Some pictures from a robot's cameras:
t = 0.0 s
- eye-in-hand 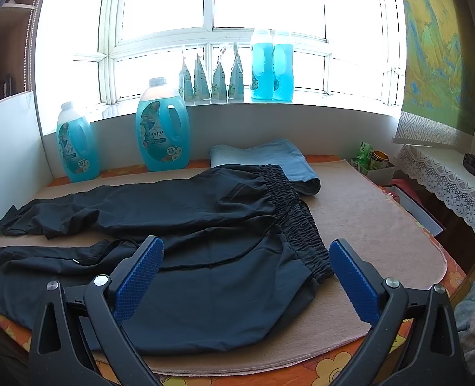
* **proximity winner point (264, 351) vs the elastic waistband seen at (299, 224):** point (264, 351)
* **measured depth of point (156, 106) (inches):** 19
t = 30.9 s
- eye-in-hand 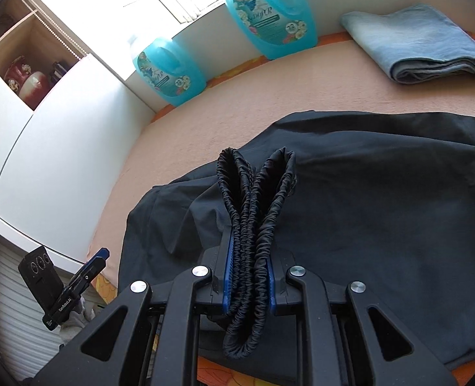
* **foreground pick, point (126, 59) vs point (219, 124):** point (219, 124)
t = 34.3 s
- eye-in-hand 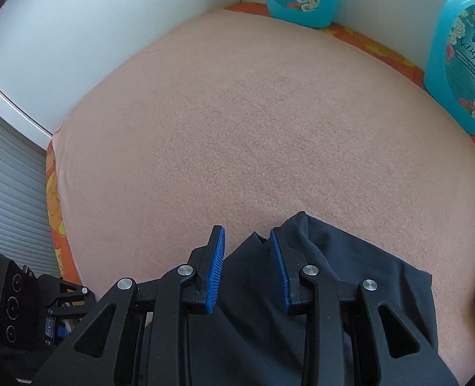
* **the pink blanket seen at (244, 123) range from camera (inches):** 8
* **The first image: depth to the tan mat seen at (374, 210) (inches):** 16
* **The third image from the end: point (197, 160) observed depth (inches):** 26
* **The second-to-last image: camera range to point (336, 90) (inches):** 9
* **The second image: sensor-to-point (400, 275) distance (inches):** 4
